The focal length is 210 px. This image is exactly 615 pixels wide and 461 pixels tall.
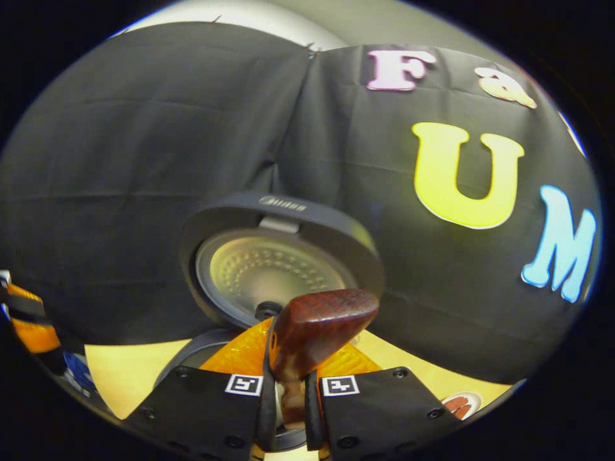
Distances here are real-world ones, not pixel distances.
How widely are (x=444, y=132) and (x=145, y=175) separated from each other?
1062 mm

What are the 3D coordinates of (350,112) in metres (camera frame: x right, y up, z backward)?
(0.195, 0.574, -0.738)

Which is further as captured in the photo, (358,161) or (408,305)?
(358,161)

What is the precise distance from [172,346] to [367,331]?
653 mm

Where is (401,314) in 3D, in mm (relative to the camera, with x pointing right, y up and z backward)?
(335, -322, -608)

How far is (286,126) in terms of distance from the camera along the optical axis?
34.31 inches

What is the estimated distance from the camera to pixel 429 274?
1.858 ft

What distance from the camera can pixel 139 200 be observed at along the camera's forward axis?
0.550 m

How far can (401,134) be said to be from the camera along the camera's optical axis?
2.019ft

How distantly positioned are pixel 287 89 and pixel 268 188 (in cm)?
60.9

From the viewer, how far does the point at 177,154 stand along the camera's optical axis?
1.977ft

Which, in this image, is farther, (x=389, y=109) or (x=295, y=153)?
(x=295, y=153)

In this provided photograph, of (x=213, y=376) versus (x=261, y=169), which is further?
(x=261, y=169)

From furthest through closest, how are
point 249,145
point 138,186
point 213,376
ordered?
point 249,145, point 138,186, point 213,376

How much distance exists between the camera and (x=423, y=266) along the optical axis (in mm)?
582

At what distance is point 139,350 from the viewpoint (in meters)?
0.315

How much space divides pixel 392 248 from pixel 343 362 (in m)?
0.627

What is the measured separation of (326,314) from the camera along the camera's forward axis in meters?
0.061

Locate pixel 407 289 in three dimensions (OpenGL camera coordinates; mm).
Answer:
(337, -217, -608)

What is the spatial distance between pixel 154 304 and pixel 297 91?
4.420ft

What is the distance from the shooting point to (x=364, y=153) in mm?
711

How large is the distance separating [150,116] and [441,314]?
1.275 metres

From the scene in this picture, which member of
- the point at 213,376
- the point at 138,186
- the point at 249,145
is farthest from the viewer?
the point at 249,145
